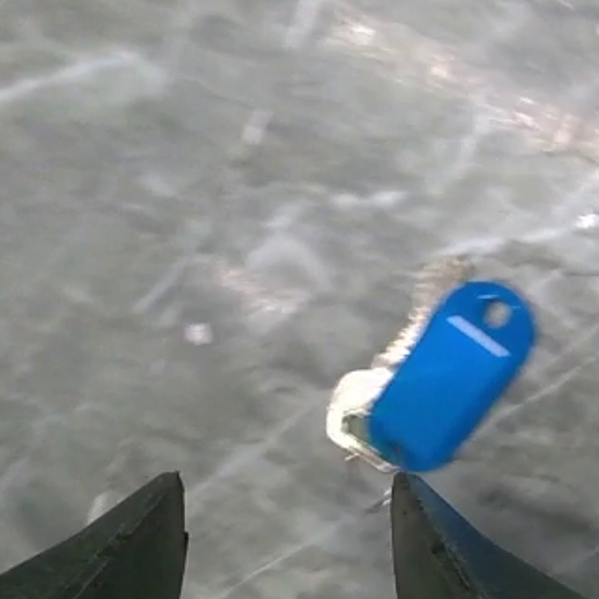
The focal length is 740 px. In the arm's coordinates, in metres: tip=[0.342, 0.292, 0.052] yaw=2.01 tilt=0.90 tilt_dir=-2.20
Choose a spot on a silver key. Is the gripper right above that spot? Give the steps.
Silver key: pixel (353, 398)
Going straight down, the gripper lands at: (371, 458)
Offset right in the image ≈ -0.005 m
Offset up in the image ≈ 0.016 m
Image right, in the arm's axes = (cos(yaw), sin(yaw)) = (cos(2.01), sin(2.01)) = (-0.425, 0.905)
Image up, in the arm's axes = (-sin(yaw), cos(yaw)) = (-0.905, -0.425)
Move = offset right · image right + offset up · image up = -0.005 · (-0.425, 0.905) + 0.016 · (-0.905, -0.425) = (-0.012, -0.011) m
Goal = tip + move = (0.342, 0.292) + (-0.012, -0.011) = (0.330, 0.281) m
Length of the move = √((-0.012)² + (-0.011)²) = 0.016 m
Lined up (within 0.02 m)? 0.016 < 0.02, so yes
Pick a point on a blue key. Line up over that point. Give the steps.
Blue key: pixel (465, 361)
Going straight down, the gripper lands at: (371, 458)
Offset right in the image ≈ 0.025 m
Offset up in the image ≈ 0.026 m
Image right, in the arm's axes = (cos(yaw), sin(yaw)) = (cos(2.01), sin(2.01)) = (-0.425, 0.905)
Image up, in the arm's axes = (-sin(yaw), cos(yaw)) = (-0.905, -0.425)
Move = offset right · image right + offset up · image up = 0.025 · (-0.425, 0.905) + 0.026 · (-0.905, -0.425) = (-0.034, 0.012) m
Goal = tip + move = (0.342, 0.292) + (-0.034, 0.012) = (0.308, 0.304) m
Length of the move = √((-0.034)² + 0.012²) = 0.036 m
Lined up before moving (within 0.02 m)? 0.036 ≥ 0.02, so no
